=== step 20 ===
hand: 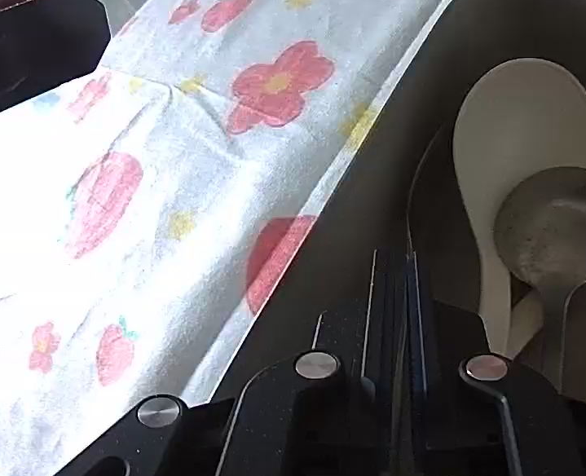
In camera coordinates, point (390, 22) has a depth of 24.9 cm.
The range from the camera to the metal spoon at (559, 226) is 14.3 cm.
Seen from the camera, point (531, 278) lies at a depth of 13.9 cm.
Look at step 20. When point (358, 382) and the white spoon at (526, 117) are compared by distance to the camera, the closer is point (358, 382).
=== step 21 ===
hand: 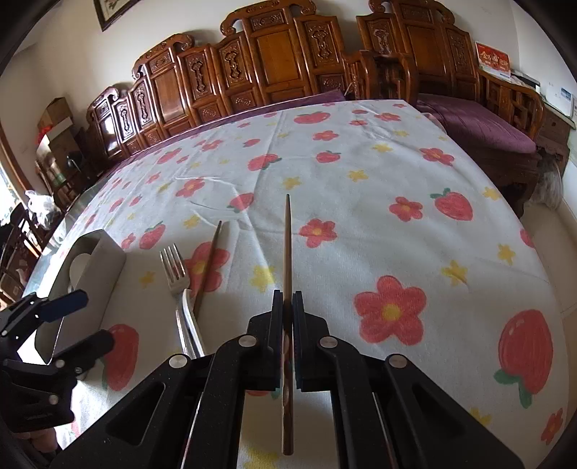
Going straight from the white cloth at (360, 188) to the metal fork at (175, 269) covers 22.1 cm.
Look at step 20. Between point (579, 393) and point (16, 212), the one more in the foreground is point (579, 393).
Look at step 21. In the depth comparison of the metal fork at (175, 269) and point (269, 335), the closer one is point (269, 335).
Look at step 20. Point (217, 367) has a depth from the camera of 20.0 cm.
